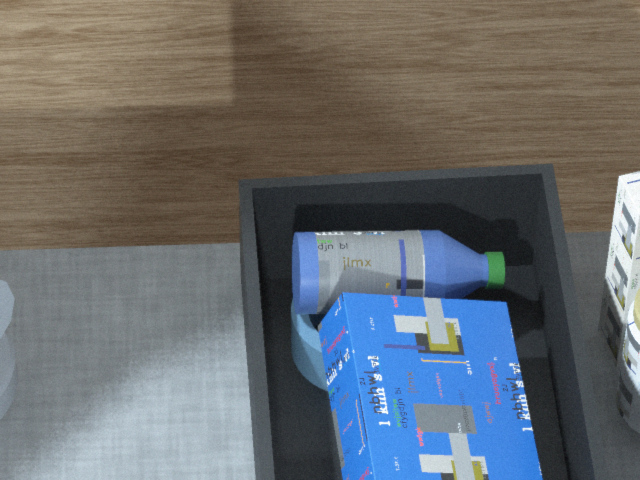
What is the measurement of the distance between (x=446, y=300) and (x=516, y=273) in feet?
0.567

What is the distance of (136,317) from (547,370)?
0.348 metres

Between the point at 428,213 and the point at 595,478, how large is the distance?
0.325 metres

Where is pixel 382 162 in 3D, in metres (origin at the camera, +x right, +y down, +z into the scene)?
(0.064, -0.079, 2.732)

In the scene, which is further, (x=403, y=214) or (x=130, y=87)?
(x=130, y=87)

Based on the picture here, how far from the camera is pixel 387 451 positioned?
2039 mm

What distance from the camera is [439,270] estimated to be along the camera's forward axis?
84.90 inches

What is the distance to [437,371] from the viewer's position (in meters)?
2.096

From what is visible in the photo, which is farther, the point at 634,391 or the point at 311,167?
the point at 311,167

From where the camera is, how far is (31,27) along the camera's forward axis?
8.407 feet

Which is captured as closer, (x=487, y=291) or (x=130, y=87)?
(x=487, y=291)

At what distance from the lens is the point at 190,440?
2180 mm

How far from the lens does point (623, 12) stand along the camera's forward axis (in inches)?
101.78

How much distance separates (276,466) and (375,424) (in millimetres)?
142

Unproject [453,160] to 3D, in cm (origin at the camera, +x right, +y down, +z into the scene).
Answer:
(13.6, -8.1, 273.5)

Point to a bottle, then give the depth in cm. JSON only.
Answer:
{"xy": [387, 267], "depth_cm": 215.2}

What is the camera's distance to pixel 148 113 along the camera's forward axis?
2660 mm

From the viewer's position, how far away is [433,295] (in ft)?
7.093
